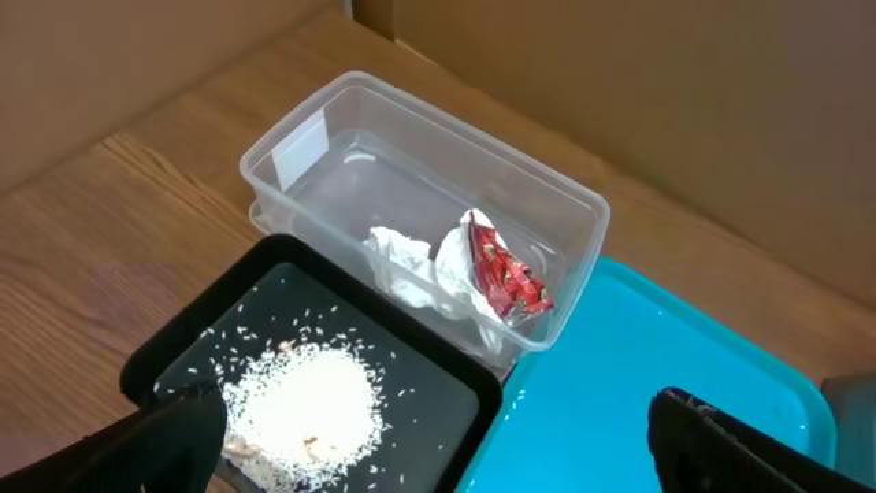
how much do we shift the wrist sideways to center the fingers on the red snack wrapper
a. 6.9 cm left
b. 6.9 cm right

b

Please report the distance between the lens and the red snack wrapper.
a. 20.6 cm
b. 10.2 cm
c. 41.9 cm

c

